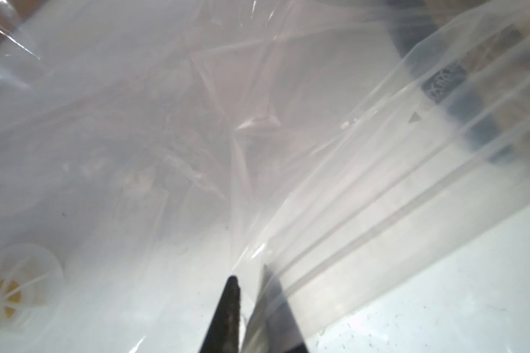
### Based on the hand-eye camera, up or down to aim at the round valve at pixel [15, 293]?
Down.

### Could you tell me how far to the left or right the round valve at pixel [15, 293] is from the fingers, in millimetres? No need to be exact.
142 mm left.

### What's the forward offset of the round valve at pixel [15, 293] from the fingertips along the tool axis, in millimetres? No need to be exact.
~34 mm.

